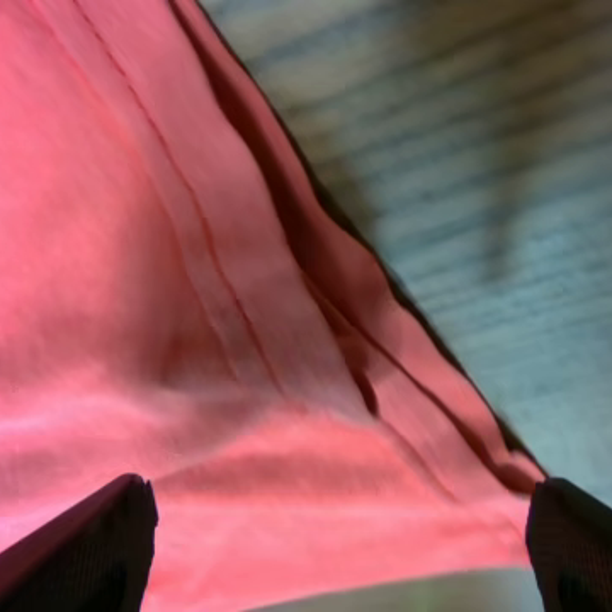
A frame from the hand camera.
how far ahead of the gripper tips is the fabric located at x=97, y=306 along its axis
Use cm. 3.9 cm
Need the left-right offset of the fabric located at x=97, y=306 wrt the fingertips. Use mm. left by 54 mm
